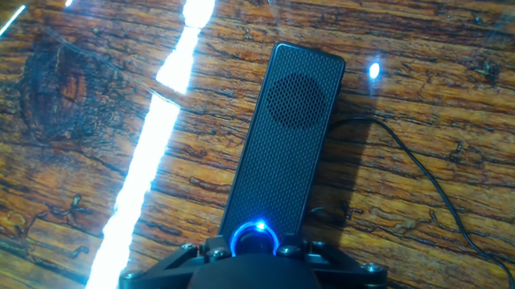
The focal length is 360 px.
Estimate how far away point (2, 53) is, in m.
0.397
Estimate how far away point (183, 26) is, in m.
0.368
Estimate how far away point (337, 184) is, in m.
0.323
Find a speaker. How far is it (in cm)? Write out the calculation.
Location: (272, 185)
Opposite edges: (259, 230), (312, 50)
Size in the image = sqrt((312 - 259)^2 + (230 - 50)^2) = 188 px
Real size ≈ 14.3 cm
Depth = focal length * real size / size in the image = 360 * 14.3 / 188 = 27.4 cm
